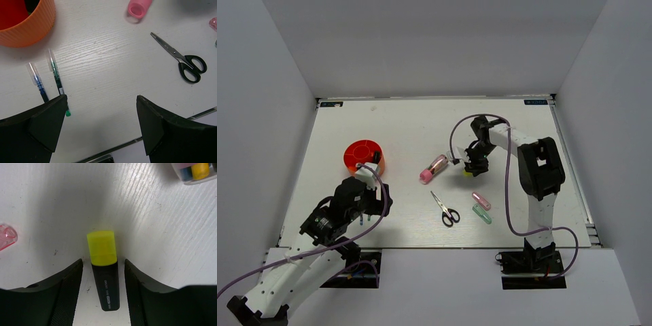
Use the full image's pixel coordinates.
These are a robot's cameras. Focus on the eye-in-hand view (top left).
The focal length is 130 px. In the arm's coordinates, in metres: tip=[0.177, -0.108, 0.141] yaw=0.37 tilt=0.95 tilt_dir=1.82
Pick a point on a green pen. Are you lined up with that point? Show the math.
Green pen: at (55, 75)
Going straight down, the gripper lands at: (93, 94)
Offset right in the picture: about -0.077 m
Offset up in the picture: about 0.039 m
Picture right, in the arm's axes = (cos(yaw), sin(yaw)) = (cos(0.37), sin(0.37)) = (0.932, 0.362)
Picture up, in the arm's axes = (-sin(yaw), cos(yaw)) = (-0.362, 0.932)
Move = offset right * picture right + offset up * picture up = -0.077 * (0.932, 0.362) + 0.039 * (-0.362, 0.932) = (-0.086, 0.008) m
Goal = tip + move = (0.177, -0.108) + (-0.086, 0.008) = (0.091, -0.100) m
Distance to move = sqrt((-0.086)^2 + 0.008^2) = 0.086 m
Lined up (within 0.02 m)? 0.086 >= 0.02, so no
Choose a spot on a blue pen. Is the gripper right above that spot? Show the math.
Blue pen: at (36, 80)
Going straight down, the gripper lands at: (93, 94)
Offset right in the picture: about -0.114 m
Offset up in the picture: about 0.027 m
Picture right, in the arm's axes = (cos(yaw), sin(yaw)) = (cos(0.37), sin(0.37)) = (0.932, 0.362)
Picture up, in the arm's axes = (-sin(yaw), cos(yaw)) = (-0.362, 0.932)
Move = offset right * picture right + offset up * picture up = -0.114 * (0.932, 0.362) + 0.027 * (-0.362, 0.932) = (-0.116, -0.016) m
Goal = tip + move = (0.177, -0.108) + (-0.116, -0.016) = (0.061, -0.124) m
Distance to move = sqrt((-0.116)^2 + (-0.016)^2) = 0.117 m
Lined up (within 0.02 m)? 0.117 >= 0.02, so no
